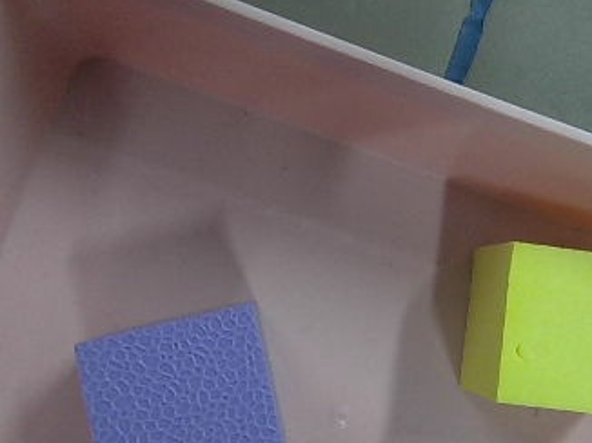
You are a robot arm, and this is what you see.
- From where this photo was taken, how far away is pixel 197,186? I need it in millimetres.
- Approximately 361mm
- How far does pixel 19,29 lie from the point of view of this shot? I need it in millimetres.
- Approximately 312mm
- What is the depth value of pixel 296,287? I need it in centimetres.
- Approximately 35.8cm
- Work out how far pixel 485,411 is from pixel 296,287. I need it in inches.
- Approximately 3.8in
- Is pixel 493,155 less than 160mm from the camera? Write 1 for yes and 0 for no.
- 0
